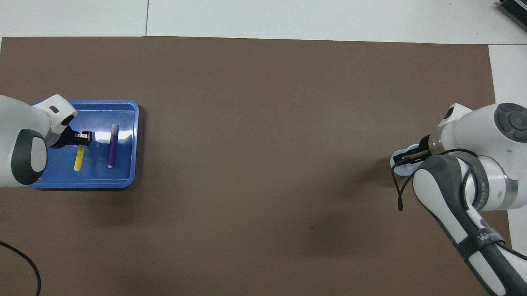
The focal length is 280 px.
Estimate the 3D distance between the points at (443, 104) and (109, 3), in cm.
114.8
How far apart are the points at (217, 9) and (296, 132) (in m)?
0.494
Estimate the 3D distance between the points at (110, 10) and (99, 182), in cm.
57.3
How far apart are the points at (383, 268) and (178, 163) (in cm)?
69.4
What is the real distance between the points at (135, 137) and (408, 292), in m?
0.928
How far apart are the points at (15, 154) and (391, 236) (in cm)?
94.4
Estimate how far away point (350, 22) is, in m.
0.948
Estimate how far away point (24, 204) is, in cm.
84.9
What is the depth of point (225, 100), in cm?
90.2
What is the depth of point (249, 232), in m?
0.847
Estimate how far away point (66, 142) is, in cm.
71.6
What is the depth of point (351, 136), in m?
0.892
